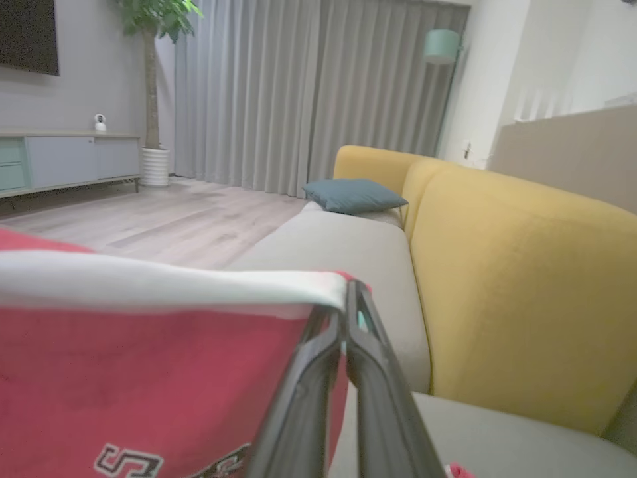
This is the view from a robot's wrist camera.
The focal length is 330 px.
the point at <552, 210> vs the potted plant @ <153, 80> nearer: the point at <552, 210>
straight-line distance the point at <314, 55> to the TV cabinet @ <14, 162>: 2.74 m
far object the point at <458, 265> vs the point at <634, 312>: the point at <458, 265>
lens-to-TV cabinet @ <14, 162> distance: 2.04 m
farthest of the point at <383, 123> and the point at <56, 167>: the point at <383, 123>
